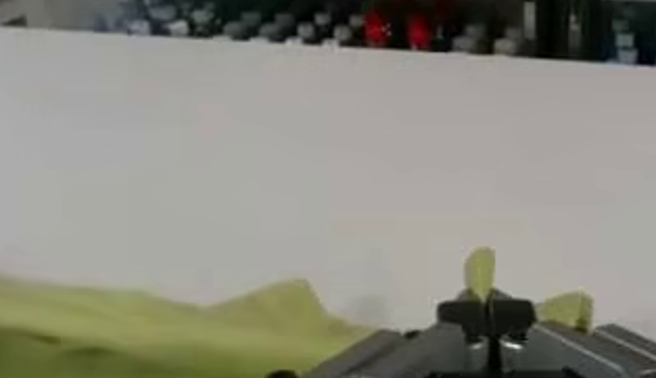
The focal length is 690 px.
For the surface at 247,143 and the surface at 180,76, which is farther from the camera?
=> surface at 180,76
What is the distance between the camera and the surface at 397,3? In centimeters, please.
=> 121.8
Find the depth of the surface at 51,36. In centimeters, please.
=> 68.9
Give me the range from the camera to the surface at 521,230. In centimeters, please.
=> 35.9
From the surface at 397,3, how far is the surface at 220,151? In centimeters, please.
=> 82.7
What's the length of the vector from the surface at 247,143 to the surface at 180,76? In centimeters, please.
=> 13.7
